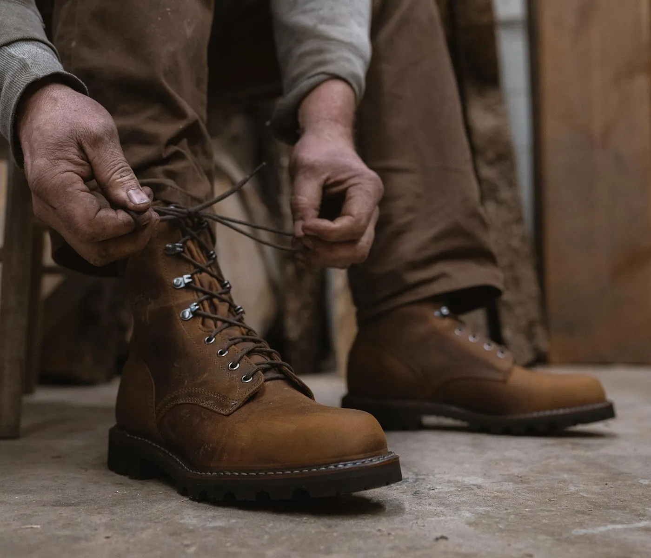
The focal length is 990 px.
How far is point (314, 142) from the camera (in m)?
1.08
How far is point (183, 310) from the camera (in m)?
0.98
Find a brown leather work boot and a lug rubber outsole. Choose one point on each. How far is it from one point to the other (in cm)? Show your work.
Brown leather work boot: at (225, 393), depth ≈ 92.7 cm
Lug rubber outsole: at (249, 483), depth ≈ 86.4 cm
Difference across the image ≈ 7.7 cm
Depth difference = 92.7 − 86.4 = 6.3 cm
Distance = √(difference across the image² + depth difference²) = √(7.7² + 6.3²) = 9.9 cm
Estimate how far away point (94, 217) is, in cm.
86.9
